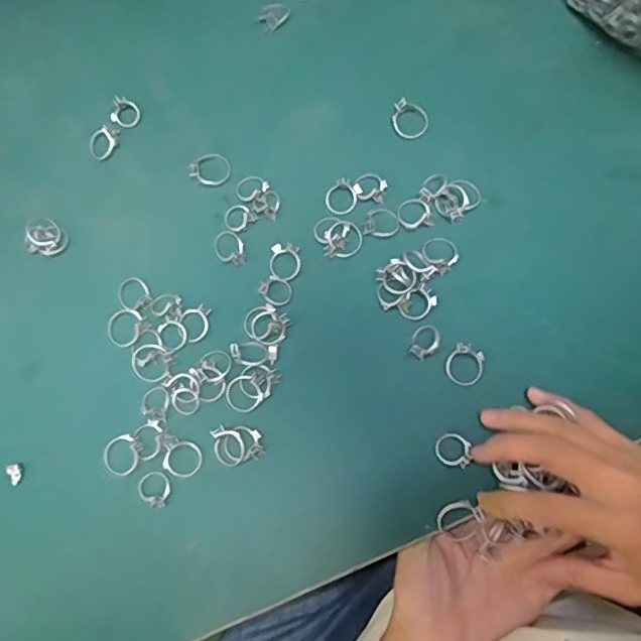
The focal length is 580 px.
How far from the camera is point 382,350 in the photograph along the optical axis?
0.35 m

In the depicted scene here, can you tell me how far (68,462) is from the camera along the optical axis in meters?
0.34

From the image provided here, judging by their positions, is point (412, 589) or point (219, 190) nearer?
point (412, 589)

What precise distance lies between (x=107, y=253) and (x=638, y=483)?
0.34m

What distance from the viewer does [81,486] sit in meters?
0.34

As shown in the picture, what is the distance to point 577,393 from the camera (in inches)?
13.68

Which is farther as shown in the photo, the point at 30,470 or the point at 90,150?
the point at 90,150

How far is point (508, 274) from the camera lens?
1.206 feet

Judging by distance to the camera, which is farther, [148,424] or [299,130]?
[299,130]

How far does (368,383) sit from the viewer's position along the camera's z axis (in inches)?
13.83

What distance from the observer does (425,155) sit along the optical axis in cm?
38.9

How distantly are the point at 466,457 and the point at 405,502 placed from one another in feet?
0.14

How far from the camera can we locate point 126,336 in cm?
36.1

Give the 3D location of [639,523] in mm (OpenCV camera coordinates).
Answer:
(156, 99, 282)

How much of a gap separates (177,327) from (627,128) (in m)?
0.33

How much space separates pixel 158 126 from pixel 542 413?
31.1 centimetres

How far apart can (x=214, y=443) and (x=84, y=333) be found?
11.0 cm

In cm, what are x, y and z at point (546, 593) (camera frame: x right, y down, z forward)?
(12.4, 14.9, 31.6)

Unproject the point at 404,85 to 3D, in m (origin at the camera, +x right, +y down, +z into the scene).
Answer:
(0.059, -0.166, 0.408)

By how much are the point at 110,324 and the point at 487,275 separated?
9.45 inches

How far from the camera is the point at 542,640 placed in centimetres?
28.7
